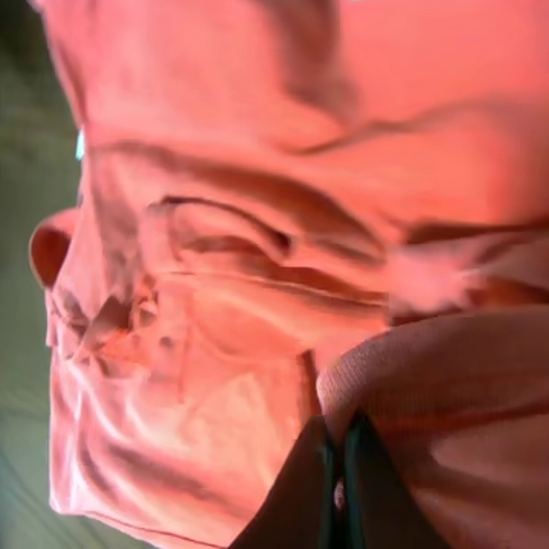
Q1. Is the red garment @ (375,165) leftwards compared to the claw?
A1. nope

Q2. Would the gripper still be short of the red garment @ (375,165) after advancing 6.9 centimeters in the direction it points?
A2. yep

